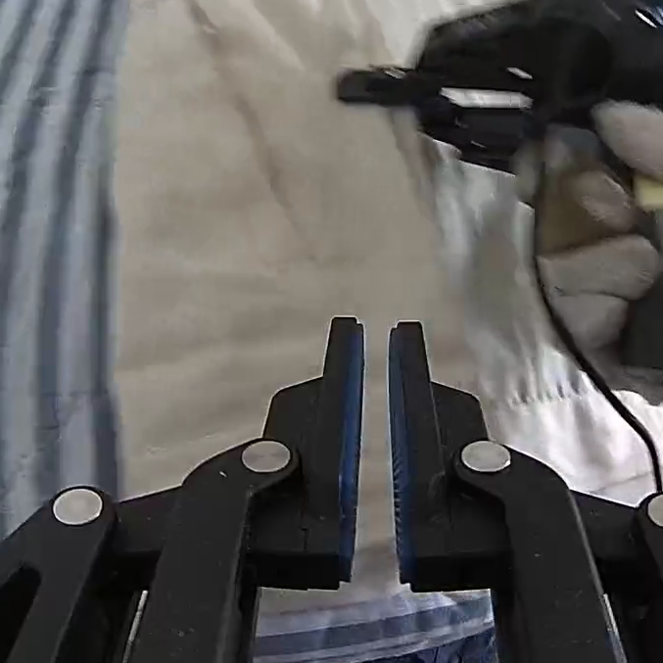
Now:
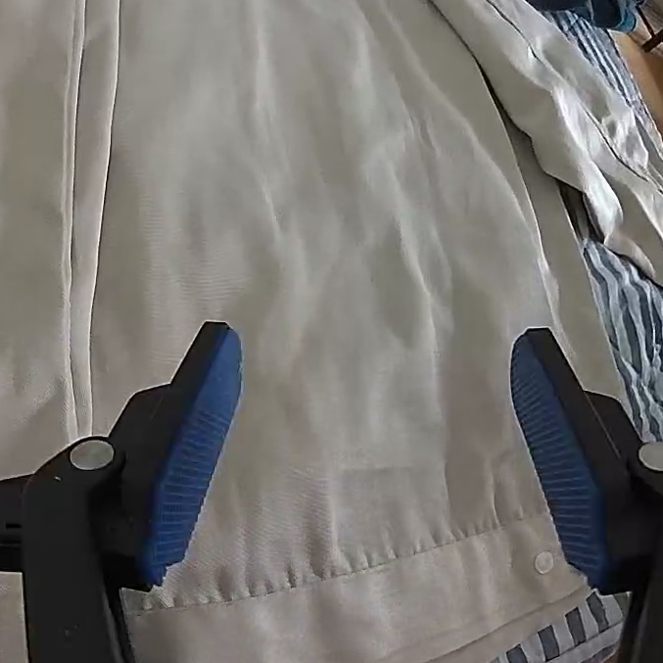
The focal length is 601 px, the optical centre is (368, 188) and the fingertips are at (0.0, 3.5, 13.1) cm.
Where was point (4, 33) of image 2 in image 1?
[308, 35]
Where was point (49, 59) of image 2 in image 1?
[341, 51]
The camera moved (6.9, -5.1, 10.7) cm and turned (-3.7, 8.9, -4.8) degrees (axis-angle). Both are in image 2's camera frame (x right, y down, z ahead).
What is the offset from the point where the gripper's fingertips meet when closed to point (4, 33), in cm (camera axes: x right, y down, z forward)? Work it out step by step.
Match in image 1: (308, 35)
Lens distortion: too large to triangulate
Depth by eye ≈ 20.7 cm
Right of the camera ≈ -14.9 cm
Down from the camera ≈ -6.3 cm
From the fingertips = (right, down, depth) - fingertips = (-14.9, -6.3, 20.7) - (0.0, 3.5, 13.1) = (-14.9, -9.8, 7.6) cm
Between the fingers? no
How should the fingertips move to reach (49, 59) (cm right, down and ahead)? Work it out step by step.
Match in image 1: (341, 51)
Lens distortion: too large to triangulate
Depth by eye ≈ 21.9 cm
Right of the camera ≈ -13.2 cm
Down from the camera ≈ -5.3 cm
From the fingertips = (right, down, depth) - fingertips = (-13.2, -5.3, 21.9) - (0.0, 3.5, 13.1) = (-13.2, -8.8, 8.8) cm
Between the fingers? no
